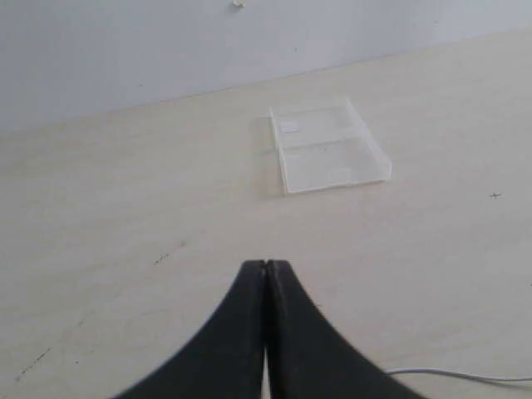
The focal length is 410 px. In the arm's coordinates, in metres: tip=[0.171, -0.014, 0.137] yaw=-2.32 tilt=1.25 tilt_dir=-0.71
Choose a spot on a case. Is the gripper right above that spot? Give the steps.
Case: at (326, 150)
Going straight down, the gripper lands: below the picture
Error right in the picture ~ 0.054 m
Error up in the picture ~ 0.330 m
Picture right, in the arm's axes = (cos(yaw), sin(yaw)) = (cos(-2.32), sin(-2.32)) = (-0.681, -0.732)
Picture up, in the arm's axes = (-sin(yaw), cos(yaw)) = (0.732, -0.681)
Move = error right * picture right + error up * picture up = 0.054 * (-0.681, -0.732) + 0.330 * (0.732, -0.681) = (0.205, -0.264) m
Goal = tip + move = (0.171, -0.014) + (0.205, -0.264) = (0.376, -0.278) m
Length of the move = sqrt(0.205**2 + (-0.264)**2) = 0.334 m
Lined up (within 0.02 m)? 0.334 >= 0.02, so no
